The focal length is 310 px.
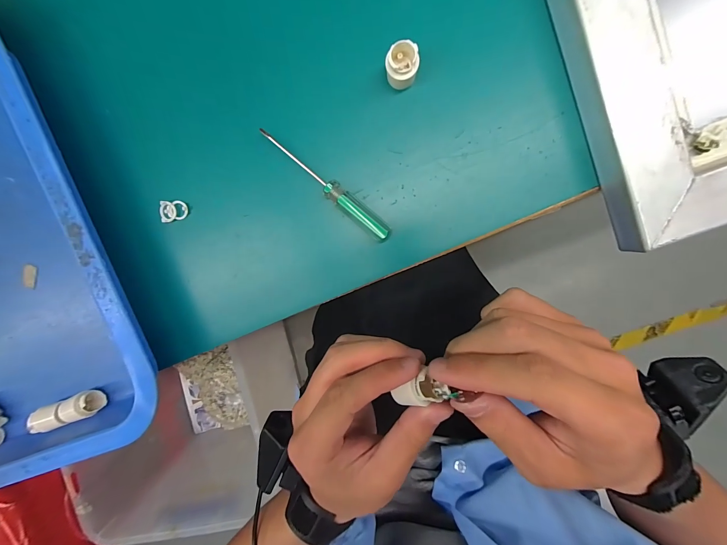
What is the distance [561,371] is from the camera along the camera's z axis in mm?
128

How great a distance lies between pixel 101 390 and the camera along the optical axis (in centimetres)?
25.9

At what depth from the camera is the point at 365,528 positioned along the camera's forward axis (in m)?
0.232

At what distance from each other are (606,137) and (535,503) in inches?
11.68

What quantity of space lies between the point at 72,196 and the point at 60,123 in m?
0.072

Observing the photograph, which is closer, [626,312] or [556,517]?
[556,517]

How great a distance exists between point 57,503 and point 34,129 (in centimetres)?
91.8

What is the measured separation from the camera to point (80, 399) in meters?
0.245

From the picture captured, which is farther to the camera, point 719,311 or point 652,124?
point 719,311

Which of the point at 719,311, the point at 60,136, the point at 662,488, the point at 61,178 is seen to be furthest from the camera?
the point at 719,311

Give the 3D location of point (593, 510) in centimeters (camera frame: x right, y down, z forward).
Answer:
(18.3, 18.9, 24.4)

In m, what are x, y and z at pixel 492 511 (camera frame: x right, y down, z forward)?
(0.116, 0.216, 0.277)

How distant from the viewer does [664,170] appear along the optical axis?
0.621 feet

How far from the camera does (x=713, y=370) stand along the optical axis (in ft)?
0.590

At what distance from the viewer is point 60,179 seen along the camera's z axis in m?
0.205

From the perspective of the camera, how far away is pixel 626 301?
0.926 metres

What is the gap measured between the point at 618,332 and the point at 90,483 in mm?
1477

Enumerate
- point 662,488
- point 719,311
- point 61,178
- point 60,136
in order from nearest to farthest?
point 662,488, point 61,178, point 60,136, point 719,311

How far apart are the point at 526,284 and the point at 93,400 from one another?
109.4 centimetres

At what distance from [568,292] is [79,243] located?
1151mm

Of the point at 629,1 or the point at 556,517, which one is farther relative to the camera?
the point at 556,517

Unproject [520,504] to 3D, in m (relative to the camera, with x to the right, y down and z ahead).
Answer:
(0.139, 0.206, 0.273)

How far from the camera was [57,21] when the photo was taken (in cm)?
23.0
